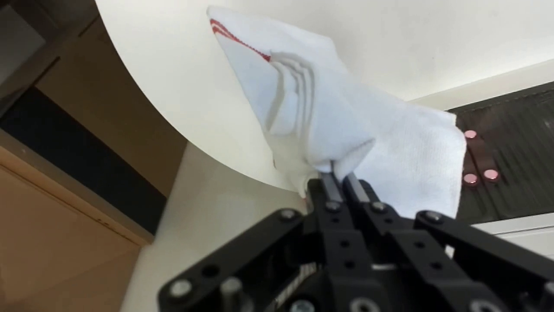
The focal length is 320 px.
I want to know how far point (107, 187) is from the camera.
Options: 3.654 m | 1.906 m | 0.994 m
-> 0.994 m
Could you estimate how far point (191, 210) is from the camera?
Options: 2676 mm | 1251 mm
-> 1251 mm
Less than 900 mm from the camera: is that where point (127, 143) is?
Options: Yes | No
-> No
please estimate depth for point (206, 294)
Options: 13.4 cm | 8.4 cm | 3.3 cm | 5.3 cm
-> 8.4 cm
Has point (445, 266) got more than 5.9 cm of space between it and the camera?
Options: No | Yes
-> Yes
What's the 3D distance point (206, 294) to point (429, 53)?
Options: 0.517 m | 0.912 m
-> 0.517 m
